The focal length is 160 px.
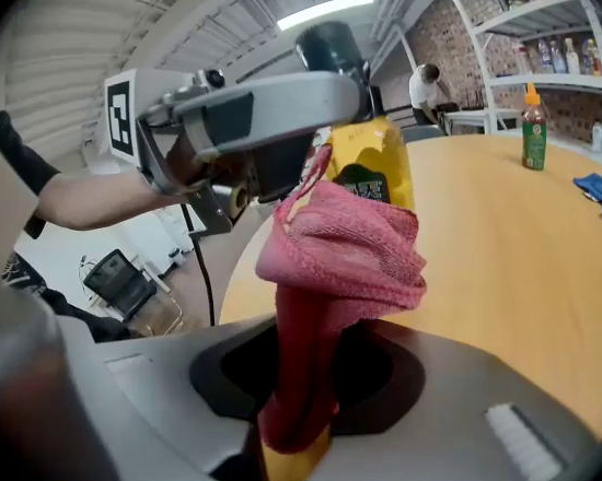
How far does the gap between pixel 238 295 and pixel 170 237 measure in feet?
13.115

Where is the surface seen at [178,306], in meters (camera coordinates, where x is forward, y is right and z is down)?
(1.754, -1.524, 0.835)

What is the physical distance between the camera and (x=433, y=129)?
0.540m

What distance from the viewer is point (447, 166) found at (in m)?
0.285

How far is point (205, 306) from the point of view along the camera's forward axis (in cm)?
158.9

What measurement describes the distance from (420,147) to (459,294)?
2.064 feet

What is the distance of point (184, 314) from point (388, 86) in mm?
6086

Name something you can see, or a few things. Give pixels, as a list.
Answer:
- bunched pink-red cloth (340,251)
- yellow-labelled bottle (370,164)

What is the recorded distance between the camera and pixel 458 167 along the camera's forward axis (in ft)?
0.860

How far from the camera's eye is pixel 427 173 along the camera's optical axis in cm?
30.4

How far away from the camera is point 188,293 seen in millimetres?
1930

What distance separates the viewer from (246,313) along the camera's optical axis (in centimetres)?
20.2

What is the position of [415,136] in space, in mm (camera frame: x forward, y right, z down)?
(661, 600, -550)

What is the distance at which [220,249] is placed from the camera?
2721 millimetres

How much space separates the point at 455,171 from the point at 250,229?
2.991 meters
